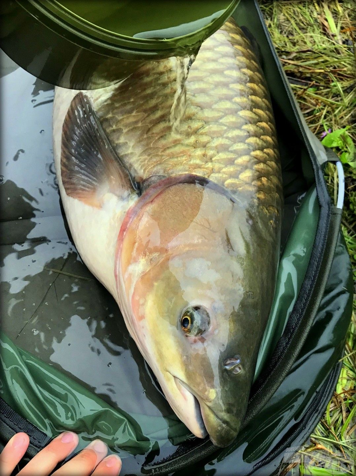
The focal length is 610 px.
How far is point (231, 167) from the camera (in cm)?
48.3
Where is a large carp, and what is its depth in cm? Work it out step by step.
Location: (181, 219)
Endpoints: (161, 61), (213, 442)
Size in pixels = sqrt((213 - 161)**2 + (442 - 61)**2) = 385 px
Actual size ~ 30.0 cm
Depth = focal length * actual size / size in pixels = 610 * 30.0 / 385 = 47.5 cm
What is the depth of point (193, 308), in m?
0.443
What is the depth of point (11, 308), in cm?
55.4
